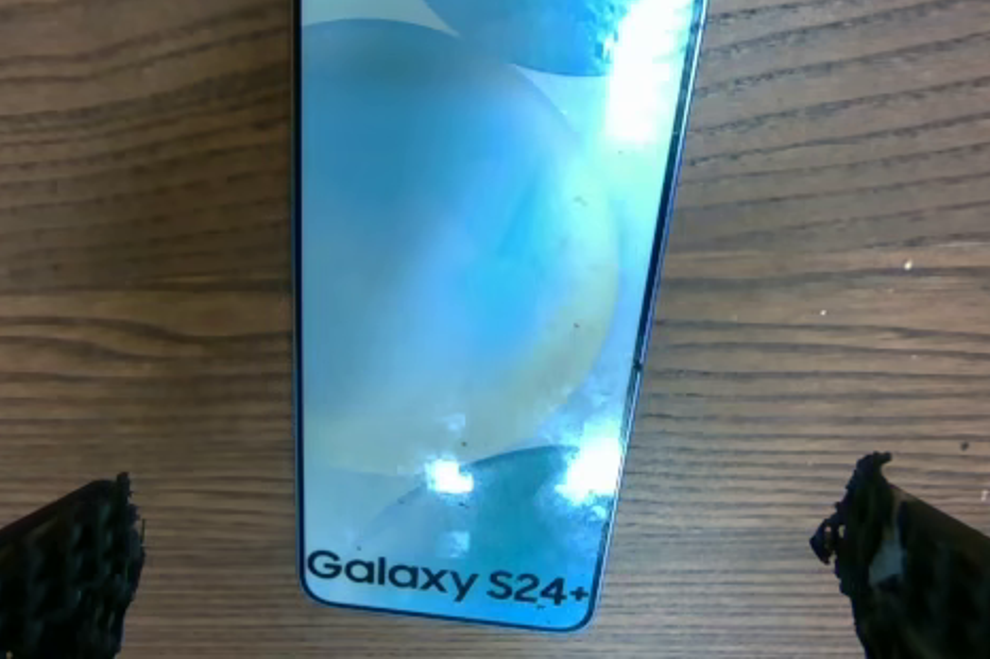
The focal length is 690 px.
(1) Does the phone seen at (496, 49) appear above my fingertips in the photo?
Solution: yes
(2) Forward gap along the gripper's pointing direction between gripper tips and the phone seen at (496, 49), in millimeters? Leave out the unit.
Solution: 64
